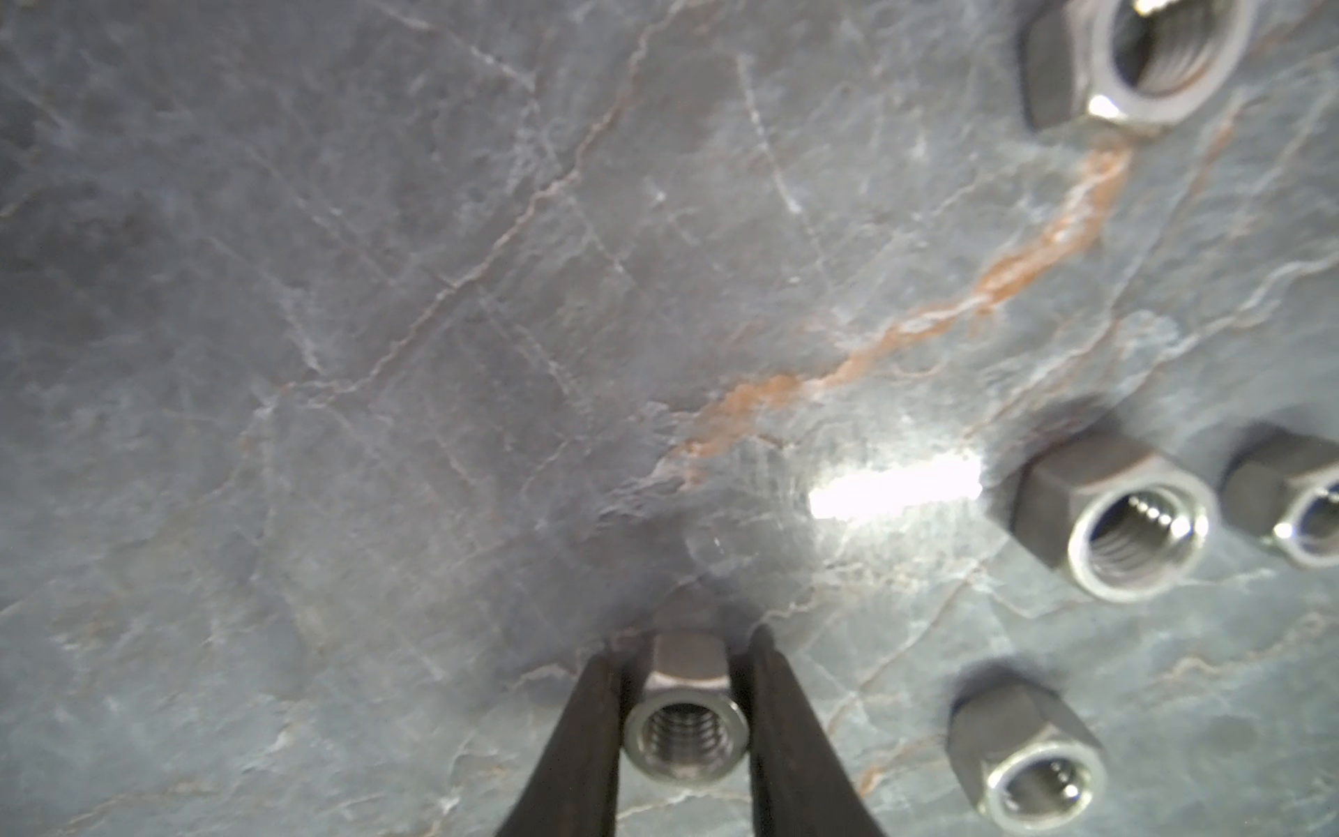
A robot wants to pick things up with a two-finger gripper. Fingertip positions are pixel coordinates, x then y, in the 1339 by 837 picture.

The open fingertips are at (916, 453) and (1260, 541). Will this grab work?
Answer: Yes

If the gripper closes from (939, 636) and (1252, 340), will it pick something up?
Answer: Yes

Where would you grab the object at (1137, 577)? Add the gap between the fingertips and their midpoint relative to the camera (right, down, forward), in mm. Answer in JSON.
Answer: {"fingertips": [[1005, 610], [1192, 389]], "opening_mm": 47, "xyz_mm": [74, 16, 84]}

